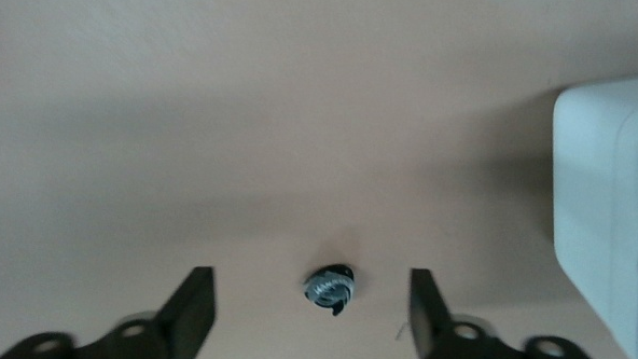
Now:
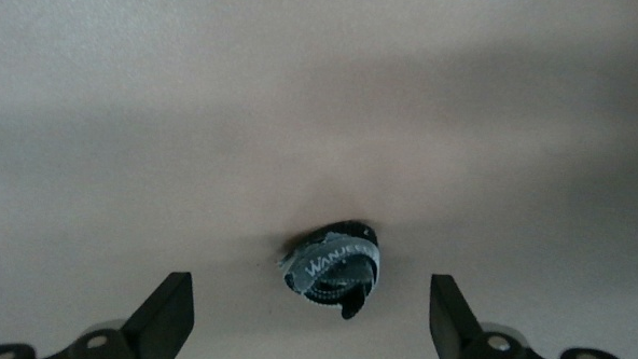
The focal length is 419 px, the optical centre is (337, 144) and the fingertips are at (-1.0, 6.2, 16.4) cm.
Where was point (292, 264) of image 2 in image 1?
[308, 286]
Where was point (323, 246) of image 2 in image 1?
[324, 278]
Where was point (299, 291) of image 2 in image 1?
[311, 300]
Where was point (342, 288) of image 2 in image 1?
[332, 300]
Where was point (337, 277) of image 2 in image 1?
[330, 295]
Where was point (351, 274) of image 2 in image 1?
[337, 294]
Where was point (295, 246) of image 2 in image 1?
[310, 276]
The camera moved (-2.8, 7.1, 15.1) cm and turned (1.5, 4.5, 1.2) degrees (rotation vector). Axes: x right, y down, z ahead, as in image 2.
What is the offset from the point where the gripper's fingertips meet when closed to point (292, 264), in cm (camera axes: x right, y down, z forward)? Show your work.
Same point in image 1: (308, 286)
Lens distortion: small
Without the rotation = (308, 286) rotated by (-1.5, -4.5, -1.2) degrees = (277, 301)
Parallax in y = 301 - 264 = 37 px
Pixels from centre = 301 - 144 = 157 px
Depth = (focal length · move down - pixels from centre · move ahead) / parallax = (419 · 7.1 - 157 · 15.1) / 37 = (2974.9 - 2370.7) / 37 = 604.2 / 37 = 16.3 cm
Right of the camera = (x - centre x) · depth / focal length = (292 - 337) · 16.3 / 419 = -1.8 cm
Down from the camera = (y - centre y) · depth / focal length = (264 - 144) · 16.3 / 419 = 4.7 cm
Offset = (right, down, depth) - fingertips = (-1.8, 4.7, 16.3) - (-1.0, 6.2, 16.4) = (-0.8, -1.5, -0.1) cm
Would closing now pinch that exact spot? maybe
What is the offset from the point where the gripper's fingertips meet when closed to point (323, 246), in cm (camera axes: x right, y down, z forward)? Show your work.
Same point in image 1: (324, 278)
Lens distortion: small
Without the rotation = (324, 278) rotated by (-1.5, -4.5, -1.2) degrees = (294, 292)
Parallax in y = 292 - 246 = 46 px
Pixels from centre = 292 - 144 = 148 px
Depth = (focal length · move down - pixels from centre · move ahead) / parallax = (419 · 7.1 - 148 · 15.1) / 46 = (2974.9 - 2234.8) / 46 = 740.1 / 46 = 16.1 cm
Right of the camera = (x - centre x) · depth / focal length = (323 - 337) · 16.1 / 419 = -0.5 cm
Down from the camera = (y - centre y) · depth / focal length = (246 - 144) · 16.1 / 419 = 3.9 cm
Offset = (right, down, depth) - fingertips = (-0.5, 3.9, 16.1) - (-1.0, 6.2, 16.4) = (0.5, -2.3, -0.3) cm
Would closing now pinch that exact spot? no
